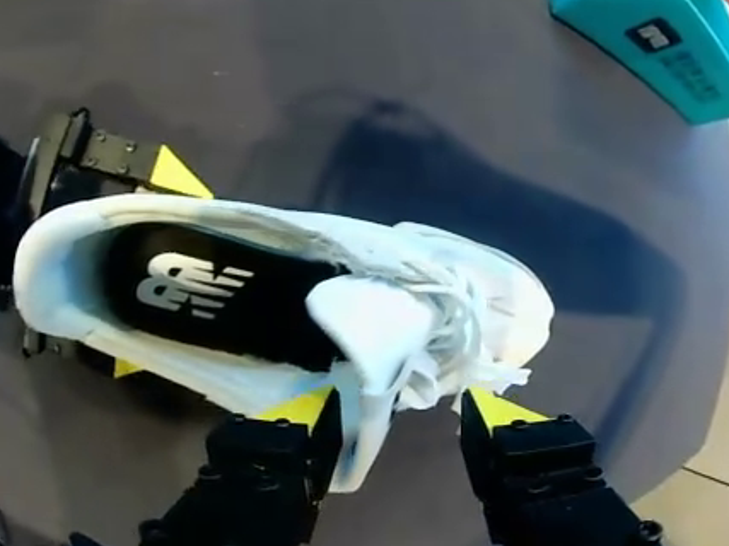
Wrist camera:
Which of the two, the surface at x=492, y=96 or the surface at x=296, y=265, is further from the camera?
The surface at x=492, y=96

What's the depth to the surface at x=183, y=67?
Roughly 189 millimeters

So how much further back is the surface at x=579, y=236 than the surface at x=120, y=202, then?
Roughly 174 millimeters

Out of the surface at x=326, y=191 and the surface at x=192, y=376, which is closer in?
The surface at x=192, y=376

